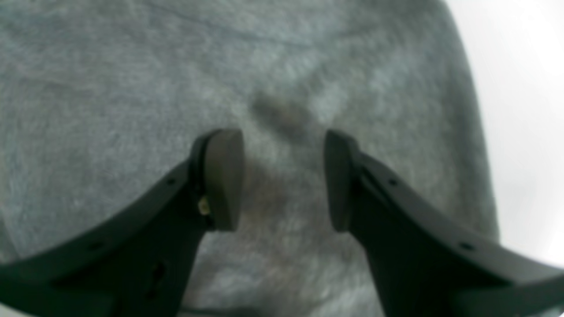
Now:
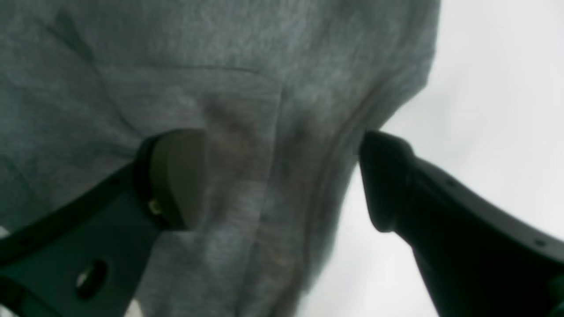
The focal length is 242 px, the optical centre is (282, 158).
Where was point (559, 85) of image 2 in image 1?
out of view
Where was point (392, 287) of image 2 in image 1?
out of view
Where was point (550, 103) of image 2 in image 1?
out of view
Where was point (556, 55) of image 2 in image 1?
out of view
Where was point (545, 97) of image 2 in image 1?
out of view
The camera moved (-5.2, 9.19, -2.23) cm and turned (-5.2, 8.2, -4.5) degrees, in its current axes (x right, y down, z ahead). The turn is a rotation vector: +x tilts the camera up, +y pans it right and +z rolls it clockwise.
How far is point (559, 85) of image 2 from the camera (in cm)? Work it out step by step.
In image 1: out of view, so can't triangulate
Depth ≈ 18.0 cm
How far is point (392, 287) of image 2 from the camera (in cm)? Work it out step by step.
In image 1: out of view, so can't triangulate
Depth ≈ 19.5 cm
